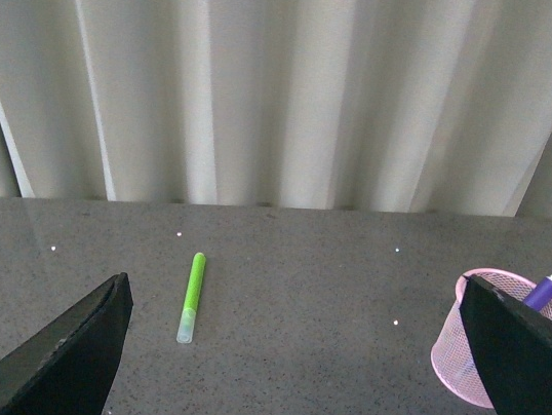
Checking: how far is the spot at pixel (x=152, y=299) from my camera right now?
Close to 47.2 cm.
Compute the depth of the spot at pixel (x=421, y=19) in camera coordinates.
52.7 cm from the camera.
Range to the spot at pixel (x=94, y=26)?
The camera is 49.0 cm from the spot at pixel (x=94, y=26).
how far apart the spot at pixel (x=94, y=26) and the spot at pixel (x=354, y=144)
Looks like 39.9 cm.
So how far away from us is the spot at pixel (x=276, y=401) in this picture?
Maybe 37.9 cm.
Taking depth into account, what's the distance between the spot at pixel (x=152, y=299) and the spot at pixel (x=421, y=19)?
It comes to 48.2 cm.
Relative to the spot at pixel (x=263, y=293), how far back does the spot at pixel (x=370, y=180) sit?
It's 18.8 cm farther away.
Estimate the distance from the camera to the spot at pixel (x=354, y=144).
The spot at pixel (x=354, y=144) sits about 64.6 cm away.
